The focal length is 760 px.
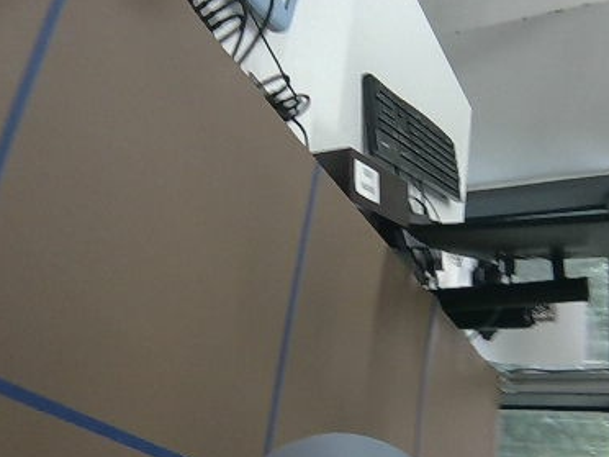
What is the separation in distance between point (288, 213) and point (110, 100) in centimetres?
27.7

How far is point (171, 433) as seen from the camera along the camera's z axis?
0.658 m

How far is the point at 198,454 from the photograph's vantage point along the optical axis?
26.82 inches

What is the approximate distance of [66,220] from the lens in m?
0.569

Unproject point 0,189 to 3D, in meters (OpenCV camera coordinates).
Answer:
(-0.208, -0.027, 0.524)

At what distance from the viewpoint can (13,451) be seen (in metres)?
0.516

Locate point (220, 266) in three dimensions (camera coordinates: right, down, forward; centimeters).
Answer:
(-8.2, 3.7, 74.1)

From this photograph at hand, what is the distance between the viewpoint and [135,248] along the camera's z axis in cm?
64.0

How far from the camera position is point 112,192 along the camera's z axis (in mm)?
613

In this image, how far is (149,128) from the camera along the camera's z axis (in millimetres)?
661

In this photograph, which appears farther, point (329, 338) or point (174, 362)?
point (329, 338)

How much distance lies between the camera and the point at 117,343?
614 mm

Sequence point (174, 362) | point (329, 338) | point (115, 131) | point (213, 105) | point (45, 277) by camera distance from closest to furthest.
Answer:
point (45, 277), point (115, 131), point (174, 362), point (213, 105), point (329, 338)

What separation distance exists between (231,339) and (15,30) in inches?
13.55

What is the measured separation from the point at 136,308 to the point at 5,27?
0.241m

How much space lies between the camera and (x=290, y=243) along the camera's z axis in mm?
839

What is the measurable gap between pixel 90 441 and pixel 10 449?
75 millimetres

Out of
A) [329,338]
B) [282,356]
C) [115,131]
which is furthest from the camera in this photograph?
[329,338]

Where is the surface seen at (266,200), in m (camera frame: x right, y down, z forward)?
(-0.041, -0.029, 0.810)

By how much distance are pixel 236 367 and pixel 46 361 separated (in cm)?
23.6

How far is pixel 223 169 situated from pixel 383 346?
34.4 cm

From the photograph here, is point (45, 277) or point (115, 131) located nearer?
point (45, 277)

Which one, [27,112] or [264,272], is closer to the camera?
[27,112]
